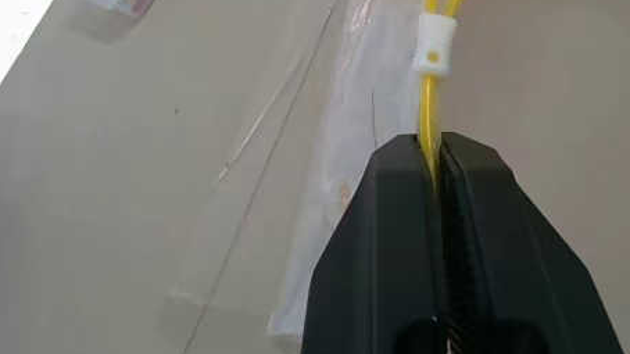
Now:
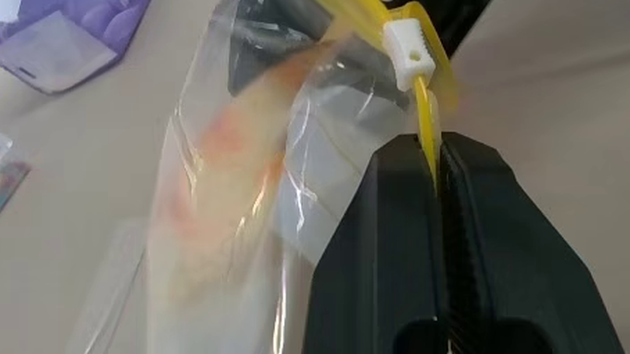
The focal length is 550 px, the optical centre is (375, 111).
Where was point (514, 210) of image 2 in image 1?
on the gripper
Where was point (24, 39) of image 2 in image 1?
out of view
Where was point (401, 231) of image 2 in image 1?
on the gripper
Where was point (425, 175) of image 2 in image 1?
on the gripper
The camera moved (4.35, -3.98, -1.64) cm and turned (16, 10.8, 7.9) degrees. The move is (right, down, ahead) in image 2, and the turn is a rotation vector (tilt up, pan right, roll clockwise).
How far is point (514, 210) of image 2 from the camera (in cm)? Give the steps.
Match in image 1: it moves with the camera, so can't triangulate
Depth by eye ≈ 7.2 cm
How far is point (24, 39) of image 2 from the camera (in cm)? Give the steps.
Match in image 1: out of view, so can't triangulate
Depth by eye ≈ 38.6 cm
